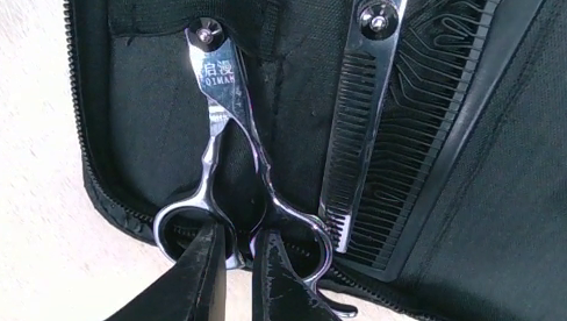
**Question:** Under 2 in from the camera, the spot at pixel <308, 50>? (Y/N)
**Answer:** N

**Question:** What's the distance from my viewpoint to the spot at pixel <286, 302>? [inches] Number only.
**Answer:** 3.4

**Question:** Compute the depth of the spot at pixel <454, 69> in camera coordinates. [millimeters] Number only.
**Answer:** 116

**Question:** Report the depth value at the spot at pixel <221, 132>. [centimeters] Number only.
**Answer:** 12.9

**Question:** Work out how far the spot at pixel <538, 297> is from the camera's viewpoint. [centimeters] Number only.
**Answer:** 14.9

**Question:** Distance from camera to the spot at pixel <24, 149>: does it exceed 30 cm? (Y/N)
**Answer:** N

